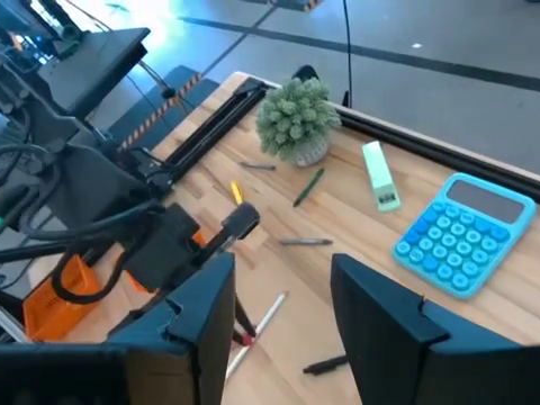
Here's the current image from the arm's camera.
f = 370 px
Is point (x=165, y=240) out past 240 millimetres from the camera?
Yes
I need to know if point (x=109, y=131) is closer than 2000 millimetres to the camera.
No
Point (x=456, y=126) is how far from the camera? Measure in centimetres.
165.3 centimetres
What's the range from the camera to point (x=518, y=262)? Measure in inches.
17.7 inches
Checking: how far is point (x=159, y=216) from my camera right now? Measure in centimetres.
32.9 centimetres
